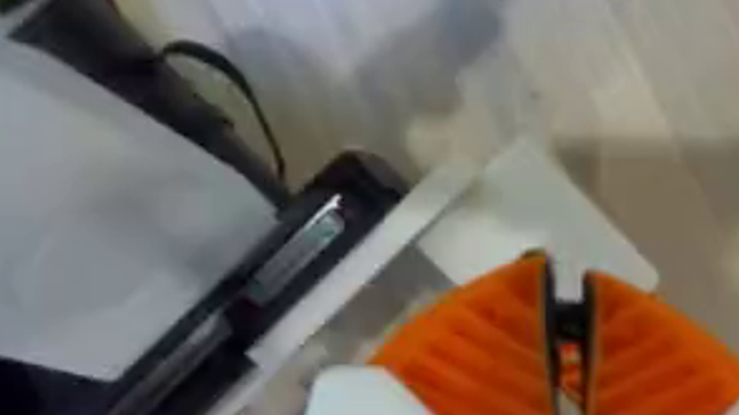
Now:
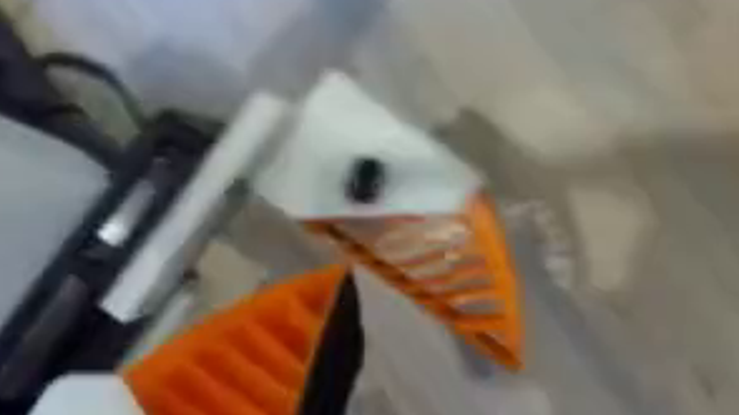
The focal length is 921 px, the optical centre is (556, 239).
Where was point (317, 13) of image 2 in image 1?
[429, 31]
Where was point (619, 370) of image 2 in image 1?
out of view
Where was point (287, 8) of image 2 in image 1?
[399, 20]
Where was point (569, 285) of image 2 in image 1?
hidden
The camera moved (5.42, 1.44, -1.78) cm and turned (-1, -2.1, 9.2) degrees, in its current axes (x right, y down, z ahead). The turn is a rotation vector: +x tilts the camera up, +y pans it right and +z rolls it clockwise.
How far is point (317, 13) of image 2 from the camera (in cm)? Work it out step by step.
In image 1: (429, 31)
Lens distortion: small
With the camera's turn undone = (429, 31) rotated by (1, 2.1, -9.2) degrees = (430, 35)
Parallax in x = 430 - 317 = 113 px
Pixels from centre = 430 - 556 = -126 px
Depth = (focal length * move right - pixels from centre * move ahead) / parallax = (921 * 5.42 - (-126) * (-1.78)) / 113 = (4991.82 - 224.28) / 113 = 4767.54 / 113 = 42.2 cm
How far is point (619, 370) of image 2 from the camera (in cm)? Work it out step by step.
In image 1: out of view, so can't triangulate
Estimated depth ≈ 43.2 cm
